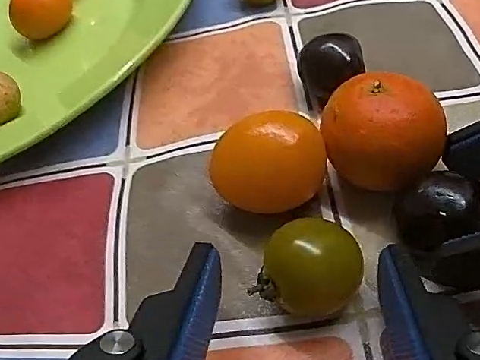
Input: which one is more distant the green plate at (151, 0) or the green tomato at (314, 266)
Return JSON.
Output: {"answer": "green plate"}
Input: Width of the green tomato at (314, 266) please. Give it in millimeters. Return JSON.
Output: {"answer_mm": 27}
